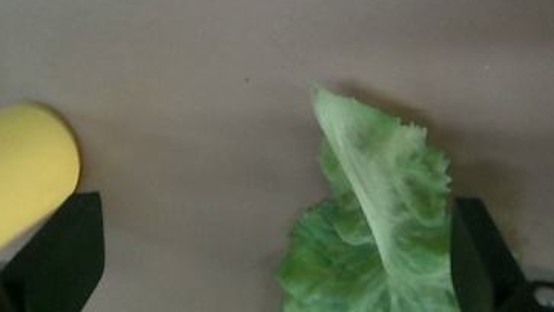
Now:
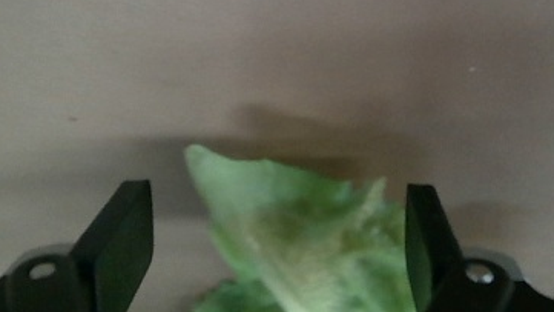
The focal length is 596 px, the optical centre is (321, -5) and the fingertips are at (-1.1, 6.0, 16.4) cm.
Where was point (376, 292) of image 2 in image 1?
[417, 204]
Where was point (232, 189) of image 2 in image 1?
[333, 114]
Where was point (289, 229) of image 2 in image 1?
[362, 142]
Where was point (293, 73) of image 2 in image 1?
[379, 59]
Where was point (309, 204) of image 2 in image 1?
[376, 130]
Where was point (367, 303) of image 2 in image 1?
[410, 209]
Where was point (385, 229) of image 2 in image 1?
[424, 161]
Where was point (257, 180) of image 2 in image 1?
[347, 110]
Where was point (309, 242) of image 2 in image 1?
[374, 153]
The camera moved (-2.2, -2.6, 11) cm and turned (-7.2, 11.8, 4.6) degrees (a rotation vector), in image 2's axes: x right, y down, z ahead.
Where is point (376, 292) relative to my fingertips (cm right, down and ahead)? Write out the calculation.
Match in image 1: (417, 204)
Lens distortion: small
Corrected for the turn = (417, 204) rotated by (7.2, -11.8, -4.6) degrees = (305, 118)
Shift in y = 118 − 292 = -174 px
Pixels from centre = 118 − (-5) = 123 px
Depth = (focal length × move down − pixels from centre × move ahead) ÷ shift = (596 × (-2.6) − 123 × 11) ÷ (-174) = (-1549.6 − 1353) ÷ (-174) = -2902.6 ÷ (-174) = 16.7 cm
Right of the camera = (x − centre x) × depth ÷ focal length = (376 − 321) × 16.7 ÷ 596 = 1.5 cm
Down from the camera = (y − centre y) × depth ÷ focal length = (292 − (-5)) × 16.7 ÷ 596 = 8.3 cm
Offset = (right, down, depth) − fingertips = (1.5, 8.3, 16.7) − (-1.1, 6.0, 16.4) = (2.6, 2.3, 0.3) cm
Between the fingers? no
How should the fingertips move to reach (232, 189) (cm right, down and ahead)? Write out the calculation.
Match in image 1: (333, 114)
Lens distortion: small
Corrected for the turn = (333, 114) rotated by (7.2, -11.8, -4.6) degrees = (216, 42)
Shift in y = 42 − 189 = -147 px
Pixels from centre = 42 − (-5) = 47 px
Depth = (focal length × move down − pixels from centre × move ahead) ÷ shift = (596 × (-2.6) − 47 × 11) ÷ (-147) = (-1549.6 − 517) ÷ (-147) = -2066.6 ÷ (-147) = 14.1 cm
Right of the camera = (x − centre x) × depth ÷ focal length = (232 − 321) × 14.1 ÷ 596 = -2.1 cm
Down from the camera = (y − centre y) × depth ÷ focal length = (189 − (-5)) × 14.1 ÷ 596 = 4.6 cm
Offset = (right, down, depth) − fingertips = (-2.1, 4.6, 14.1) − (-1.1, 6.0, 16.4) = (-1.0, -1.4, -2.3) cm
Between the fingers? maybe
